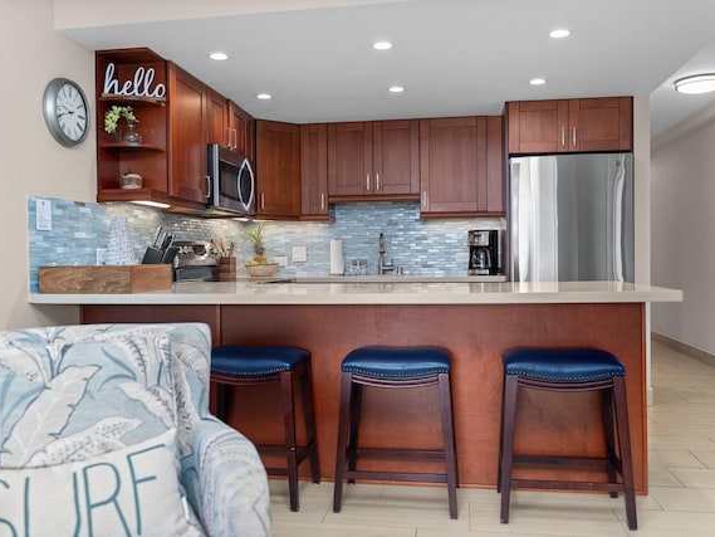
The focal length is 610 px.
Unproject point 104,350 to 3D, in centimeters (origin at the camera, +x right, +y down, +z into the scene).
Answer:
(-64, 21, 154)

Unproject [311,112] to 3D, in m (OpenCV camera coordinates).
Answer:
(-0.37, -1.24, 4.84)

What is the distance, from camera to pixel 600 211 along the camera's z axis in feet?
14.5

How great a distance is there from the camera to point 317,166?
17.3 feet

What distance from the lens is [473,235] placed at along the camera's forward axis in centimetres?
515

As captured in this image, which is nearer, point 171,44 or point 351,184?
point 171,44

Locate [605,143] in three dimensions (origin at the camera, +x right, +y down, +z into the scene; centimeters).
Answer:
(182, -91, 450)

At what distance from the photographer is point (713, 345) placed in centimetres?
589

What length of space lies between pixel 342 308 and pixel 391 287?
0.30 m

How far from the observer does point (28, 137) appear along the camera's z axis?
2.80m

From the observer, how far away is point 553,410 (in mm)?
2752

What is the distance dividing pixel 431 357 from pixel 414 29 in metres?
1.67

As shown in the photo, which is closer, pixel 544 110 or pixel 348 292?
pixel 348 292

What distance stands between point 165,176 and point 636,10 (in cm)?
262

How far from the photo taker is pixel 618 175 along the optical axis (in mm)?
4405

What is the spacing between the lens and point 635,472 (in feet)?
8.86

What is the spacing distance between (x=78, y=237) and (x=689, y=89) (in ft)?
14.6

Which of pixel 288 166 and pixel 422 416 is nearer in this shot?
pixel 422 416

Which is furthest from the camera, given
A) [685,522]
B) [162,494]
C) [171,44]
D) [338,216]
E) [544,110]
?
[338,216]

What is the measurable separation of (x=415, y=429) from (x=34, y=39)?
256 cm

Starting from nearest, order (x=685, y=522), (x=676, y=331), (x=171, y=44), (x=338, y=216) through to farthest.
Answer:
1. (x=685, y=522)
2. (x=171, y=44)
3. (x=338, y=216)
4. (x=676, y=331)

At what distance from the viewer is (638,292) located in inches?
96.1

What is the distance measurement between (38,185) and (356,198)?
279cm
